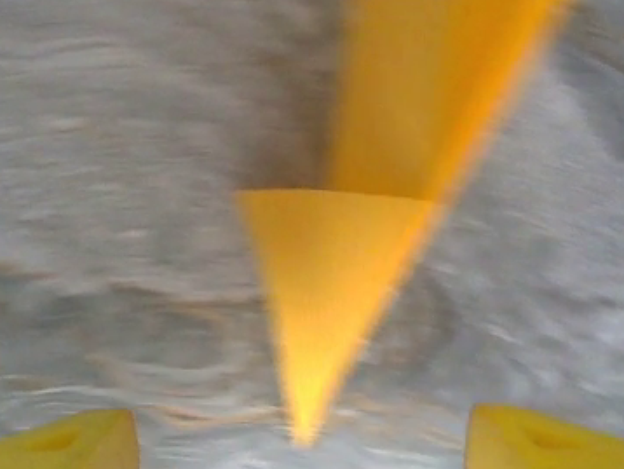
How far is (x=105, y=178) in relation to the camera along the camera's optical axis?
0.218 m

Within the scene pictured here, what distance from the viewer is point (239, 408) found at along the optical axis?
9.54 inches

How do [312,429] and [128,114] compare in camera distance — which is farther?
[312,429]

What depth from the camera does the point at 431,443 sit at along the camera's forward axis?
0.265m

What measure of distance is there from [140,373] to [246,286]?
0.046 meters

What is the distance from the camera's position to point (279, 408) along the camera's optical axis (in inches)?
9.70

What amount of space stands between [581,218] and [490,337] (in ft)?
0.191

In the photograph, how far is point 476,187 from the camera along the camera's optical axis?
254 mm

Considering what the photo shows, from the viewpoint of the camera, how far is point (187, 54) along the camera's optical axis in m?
0.219

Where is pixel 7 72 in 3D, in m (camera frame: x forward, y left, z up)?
(0.205, 0.094, 0.050)

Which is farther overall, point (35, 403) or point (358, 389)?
point (358, 389)

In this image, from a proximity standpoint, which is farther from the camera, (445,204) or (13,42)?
(445,204)

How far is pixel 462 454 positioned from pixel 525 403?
3.2cm

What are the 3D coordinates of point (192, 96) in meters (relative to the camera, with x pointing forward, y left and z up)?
(0.221, 0.039, 0.045)

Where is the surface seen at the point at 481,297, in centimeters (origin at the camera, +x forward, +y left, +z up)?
(26.2, -6.4, -2.3)

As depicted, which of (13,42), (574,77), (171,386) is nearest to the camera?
(13,42)

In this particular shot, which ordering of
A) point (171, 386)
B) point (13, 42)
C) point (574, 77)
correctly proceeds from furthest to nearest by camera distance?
point (574, 77) → point (171, 386) → point (13, 42)

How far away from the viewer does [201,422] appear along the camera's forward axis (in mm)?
239

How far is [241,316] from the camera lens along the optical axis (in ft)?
0.778

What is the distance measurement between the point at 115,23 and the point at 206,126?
43mm

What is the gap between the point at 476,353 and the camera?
0.265m

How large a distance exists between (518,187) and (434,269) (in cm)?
4.5

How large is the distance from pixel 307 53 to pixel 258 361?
10.8cm
